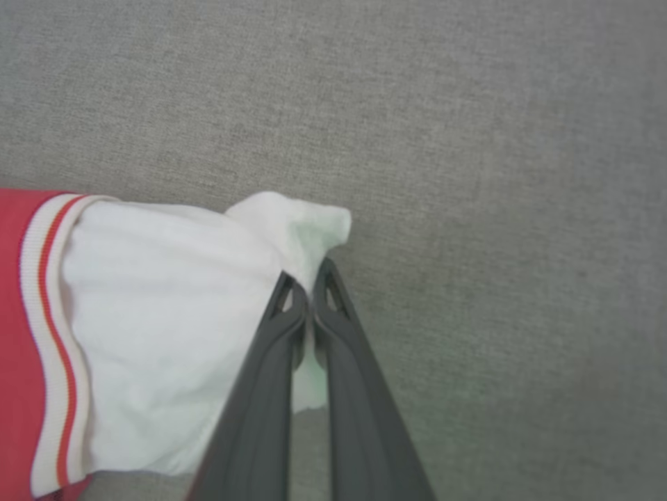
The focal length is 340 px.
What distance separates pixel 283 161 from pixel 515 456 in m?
0.148

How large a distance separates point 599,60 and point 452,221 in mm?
102

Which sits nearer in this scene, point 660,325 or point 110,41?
point 660,325

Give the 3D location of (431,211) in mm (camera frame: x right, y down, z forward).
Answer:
(40, -16, 143)

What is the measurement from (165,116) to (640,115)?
21.1 centimetres

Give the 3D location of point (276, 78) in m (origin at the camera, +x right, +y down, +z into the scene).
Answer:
(-0.026, -0.079, 0.154)

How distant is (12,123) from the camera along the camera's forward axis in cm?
15.6

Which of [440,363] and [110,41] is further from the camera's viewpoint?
[110,41]

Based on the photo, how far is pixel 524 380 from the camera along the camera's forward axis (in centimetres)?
13.4

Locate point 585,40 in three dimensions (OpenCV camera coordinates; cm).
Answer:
(11.4, -9.5, 15.7)

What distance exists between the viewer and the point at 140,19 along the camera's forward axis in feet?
0.537

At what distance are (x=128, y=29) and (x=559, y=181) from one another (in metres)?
0.217

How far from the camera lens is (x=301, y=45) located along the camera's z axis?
157 millimetres

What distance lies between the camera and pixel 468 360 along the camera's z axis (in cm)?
13.5

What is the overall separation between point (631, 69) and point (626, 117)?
0.025 metres

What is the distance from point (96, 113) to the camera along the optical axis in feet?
0.506

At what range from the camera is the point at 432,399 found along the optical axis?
134 mm

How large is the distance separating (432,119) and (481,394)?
0.113 m

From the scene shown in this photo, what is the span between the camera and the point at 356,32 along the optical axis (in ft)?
0.518

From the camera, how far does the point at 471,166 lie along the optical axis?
14.5cm
